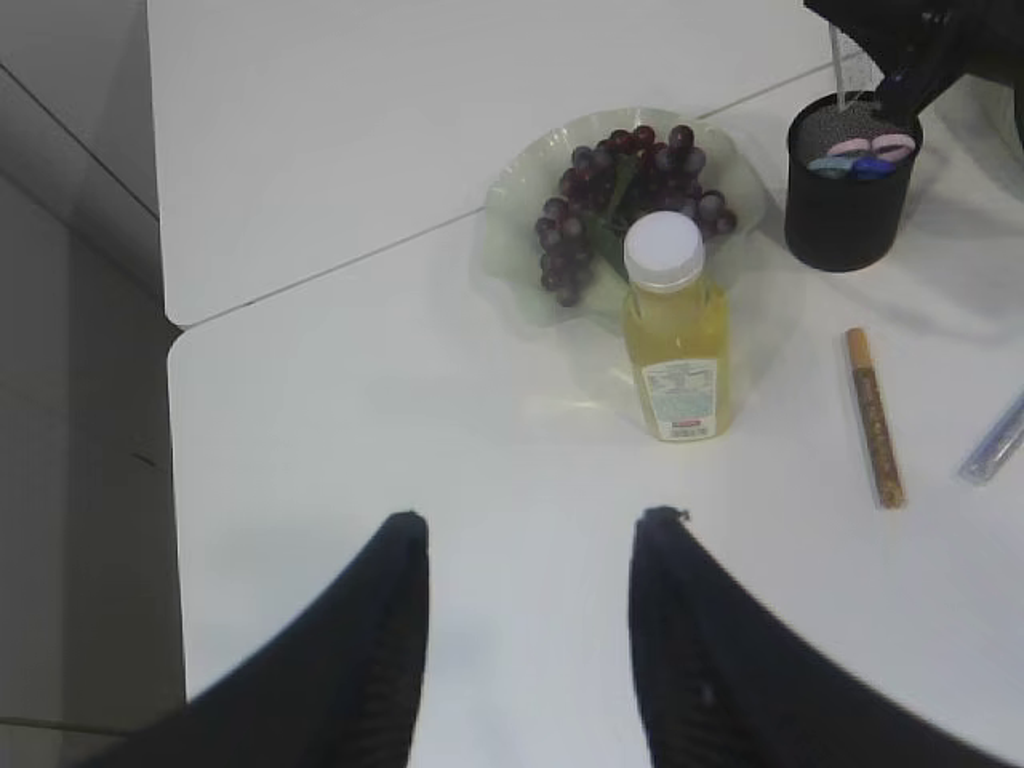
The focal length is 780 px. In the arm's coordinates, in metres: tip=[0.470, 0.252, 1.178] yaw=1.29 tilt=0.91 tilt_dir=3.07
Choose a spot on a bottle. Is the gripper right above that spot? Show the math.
Bottle: pixel (676, 327)
Going straight down, the gripper lands at: (691, 747)
Offset right in the image ≈ 0.020 m
Offset up in the image ≈ 0.200 m
Image right, in the arm's axes = (cos(yaw), sin(yaw)) = (cos(1.29), sin(1.29)) = (0.277, 0.961)
Image up, in the arm's axes = (-sin(yaw), cos(yaw)) = (-0.961, 0.277)
Move = offset right × image right + offset up × image up = 0.020 × (0.277, 0.961) + 0.200 × (-0.961, 0.277) = (-0.187, 0.075) m
Goal = tip + move = (0.470, 0.252) + (-0.187, 0.075) = (0.283, 0.327) m
Length of the move = √((-0.187)² + 0.075²) = 0.201 m
Lined up (within 0.02 m)? 0.201 ≥ 0.02, so no
